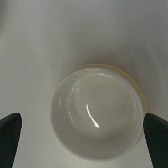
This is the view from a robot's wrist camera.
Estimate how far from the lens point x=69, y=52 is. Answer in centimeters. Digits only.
30.1
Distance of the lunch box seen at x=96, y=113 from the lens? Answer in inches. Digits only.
11.6
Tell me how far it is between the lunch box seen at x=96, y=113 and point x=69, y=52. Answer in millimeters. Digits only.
91
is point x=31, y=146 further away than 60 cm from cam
No
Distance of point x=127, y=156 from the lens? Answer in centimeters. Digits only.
29.4
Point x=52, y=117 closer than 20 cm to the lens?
No
